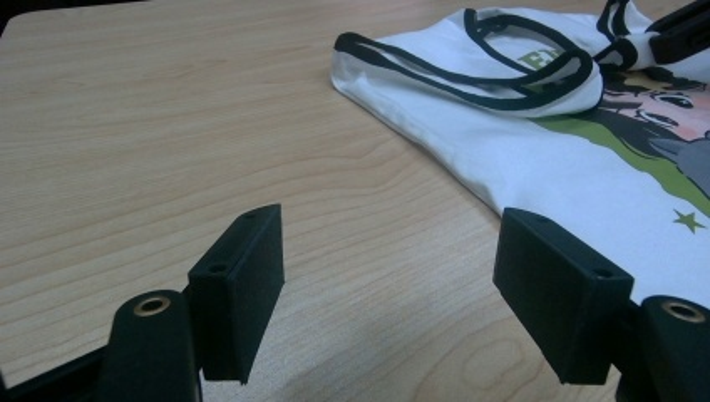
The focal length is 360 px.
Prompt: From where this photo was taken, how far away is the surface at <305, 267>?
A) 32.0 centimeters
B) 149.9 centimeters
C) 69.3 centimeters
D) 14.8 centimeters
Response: D

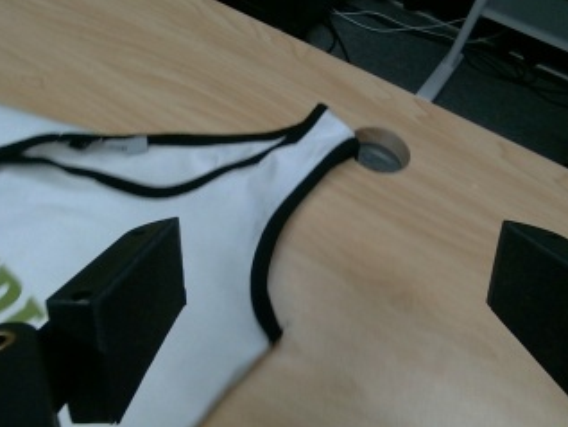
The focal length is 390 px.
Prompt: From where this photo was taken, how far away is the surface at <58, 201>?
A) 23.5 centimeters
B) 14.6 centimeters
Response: A

